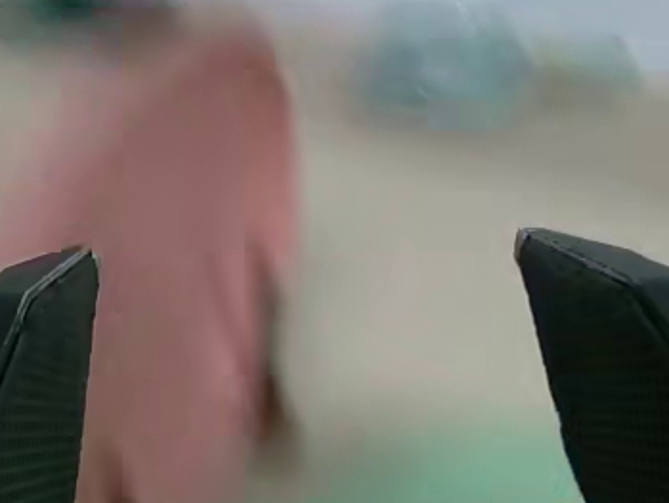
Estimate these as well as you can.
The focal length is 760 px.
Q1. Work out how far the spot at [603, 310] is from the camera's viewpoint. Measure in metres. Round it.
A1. roughly 0.08 m

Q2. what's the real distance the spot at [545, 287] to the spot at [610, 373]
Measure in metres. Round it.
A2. roughly 0.02 m

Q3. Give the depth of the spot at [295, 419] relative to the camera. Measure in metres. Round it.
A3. roughly 0.32 m

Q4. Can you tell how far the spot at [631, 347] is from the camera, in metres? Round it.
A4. roughly 0.08 m

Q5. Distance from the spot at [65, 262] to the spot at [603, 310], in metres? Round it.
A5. roughly 0.06 m

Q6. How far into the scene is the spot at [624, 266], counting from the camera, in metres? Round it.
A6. roughly 0.08 m

